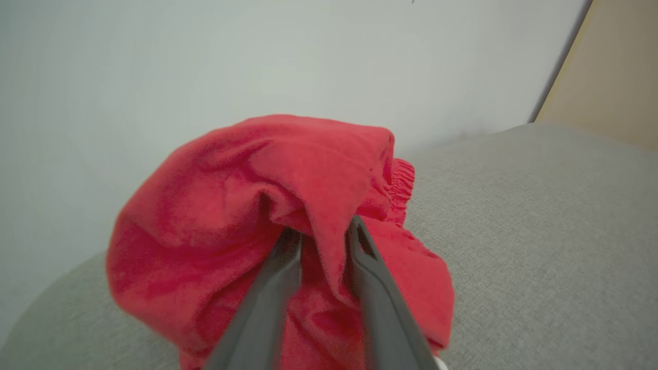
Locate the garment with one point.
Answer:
(232, 215)

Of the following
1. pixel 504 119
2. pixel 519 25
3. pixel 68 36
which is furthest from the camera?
pixel 504 119

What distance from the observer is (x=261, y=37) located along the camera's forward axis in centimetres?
27.0

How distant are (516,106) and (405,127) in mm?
444

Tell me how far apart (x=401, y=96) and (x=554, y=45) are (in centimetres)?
55.1

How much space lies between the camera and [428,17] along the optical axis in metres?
0.367

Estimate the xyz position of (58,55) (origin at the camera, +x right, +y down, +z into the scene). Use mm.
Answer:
(-225, -125, 194)

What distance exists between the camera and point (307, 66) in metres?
0.313

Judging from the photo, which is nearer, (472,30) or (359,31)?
(359,31)

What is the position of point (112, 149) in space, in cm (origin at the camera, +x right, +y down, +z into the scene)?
(-22.2, -5.6, 25.1)

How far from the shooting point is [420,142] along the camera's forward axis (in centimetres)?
52.3

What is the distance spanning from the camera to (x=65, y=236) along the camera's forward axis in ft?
0.879

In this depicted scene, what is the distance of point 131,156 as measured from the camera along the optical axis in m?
0.264

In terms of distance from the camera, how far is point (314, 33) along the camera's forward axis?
296 mm

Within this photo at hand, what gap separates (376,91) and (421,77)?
100 millimetres

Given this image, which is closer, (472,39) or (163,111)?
(163,111)

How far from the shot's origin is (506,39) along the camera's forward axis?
48.9 centimetres

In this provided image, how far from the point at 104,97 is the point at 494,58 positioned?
655 mm
